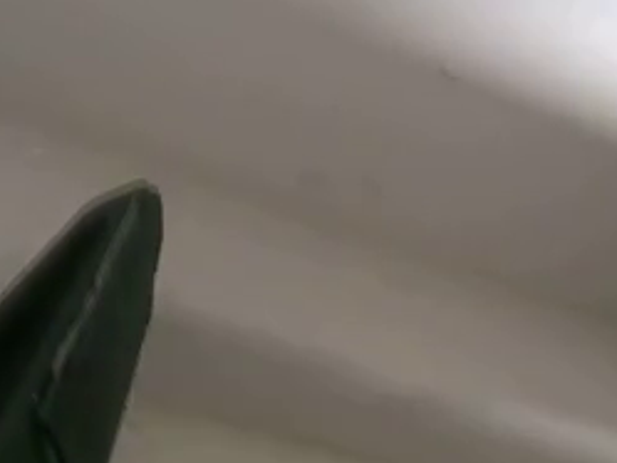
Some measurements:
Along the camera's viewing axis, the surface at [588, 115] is 10.7 in out.
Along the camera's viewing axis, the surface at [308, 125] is 10.6 in out.
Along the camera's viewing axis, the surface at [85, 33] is 10.3 in out.
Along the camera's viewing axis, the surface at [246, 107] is 10.5 in out.
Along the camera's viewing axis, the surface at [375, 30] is 10.4 in out.
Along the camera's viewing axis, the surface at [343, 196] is 10.8 in out.
